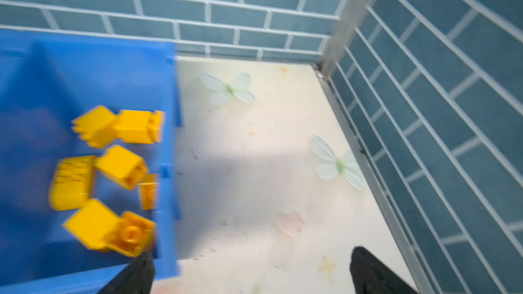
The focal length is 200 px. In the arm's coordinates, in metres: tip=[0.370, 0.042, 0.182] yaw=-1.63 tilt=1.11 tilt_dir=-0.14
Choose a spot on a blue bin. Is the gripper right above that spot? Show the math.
Blue bin: at (35, 79)
Going straight down, the gripper lands at: (223, 283)
Offset right in the picture ≈ -0.219 m
Offset up in the picture ≈ 0.158 m
Picture right, in the arm's axes = (cos(yaw), sin(yaw)) = (cos(-1.63), sin(-1.63)) = (-0.059, -0.998)
Picture up, in the arm's axes = (-sin(yaw), cos(yaw)) = (0.998, -0.059)
Move = offset right × picture right + offset up × picture up = -0.219 × (-0.059, -0.998) + 0.158 × (0.998, -0.059) = (0.171, 0.209) m
New position = tip + move = (0.370, 0.042) + (0.171, 0.209) = (0.541, 0.251) m
Distance to move = √(0.171² + 0.209²) = 0.270 m
Lined up (within 0.02 m)? 0.270 ≥ 0.02, so no
